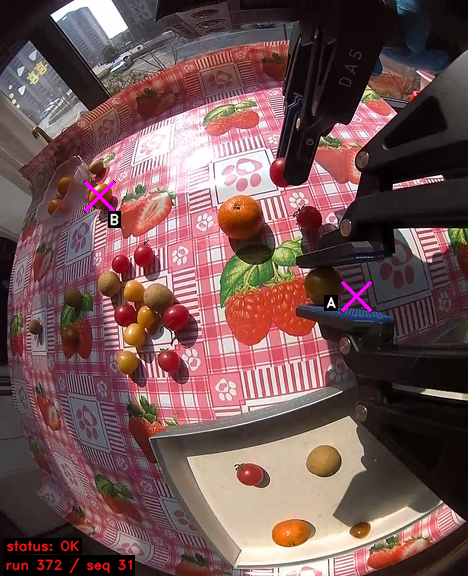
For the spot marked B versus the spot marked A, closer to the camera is the spot marked A.
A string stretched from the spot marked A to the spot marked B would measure 31.7 cm.
